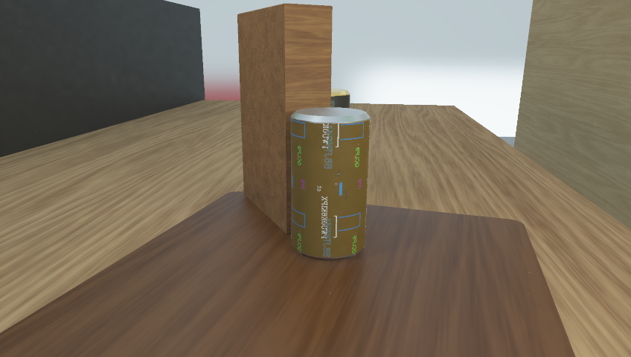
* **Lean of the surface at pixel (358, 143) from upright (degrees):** 0
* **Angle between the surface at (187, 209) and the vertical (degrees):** 90
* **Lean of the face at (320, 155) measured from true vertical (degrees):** 0
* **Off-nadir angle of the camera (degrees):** 74
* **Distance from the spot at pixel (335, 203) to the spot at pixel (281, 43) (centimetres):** 14.7
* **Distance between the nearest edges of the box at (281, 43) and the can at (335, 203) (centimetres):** 0.8
